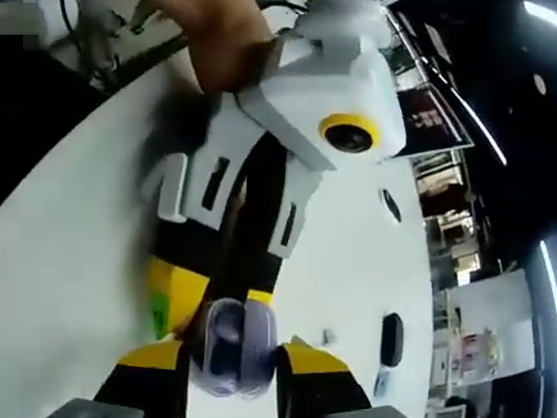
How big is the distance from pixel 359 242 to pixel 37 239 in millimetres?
371

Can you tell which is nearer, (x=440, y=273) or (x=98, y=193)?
(x=98, y=193)

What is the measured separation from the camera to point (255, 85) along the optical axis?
0.114 metres

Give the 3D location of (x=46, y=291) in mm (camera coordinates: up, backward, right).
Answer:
(-37, -83, -100)

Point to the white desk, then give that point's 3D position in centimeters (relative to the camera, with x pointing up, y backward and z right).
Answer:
(27, 315), at (-4.6, -7.2, -10.5)

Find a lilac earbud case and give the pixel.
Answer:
[232, 346]

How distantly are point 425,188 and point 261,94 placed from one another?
246.37 inches

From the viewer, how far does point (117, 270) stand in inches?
4.54

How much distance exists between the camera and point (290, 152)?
0.515 feet

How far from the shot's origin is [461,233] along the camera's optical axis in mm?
4798

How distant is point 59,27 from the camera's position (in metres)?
0.196

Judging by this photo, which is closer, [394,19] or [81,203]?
[81,203]

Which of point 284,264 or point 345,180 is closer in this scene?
point 284,264

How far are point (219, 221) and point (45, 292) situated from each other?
9.0 centimetres

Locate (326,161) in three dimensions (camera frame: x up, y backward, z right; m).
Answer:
(0.027, -0.152, 0.027)

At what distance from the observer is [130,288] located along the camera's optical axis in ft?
0.387

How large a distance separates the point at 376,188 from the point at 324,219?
290 mm

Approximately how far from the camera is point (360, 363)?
29.6cm

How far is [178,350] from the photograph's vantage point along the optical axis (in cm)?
8.8
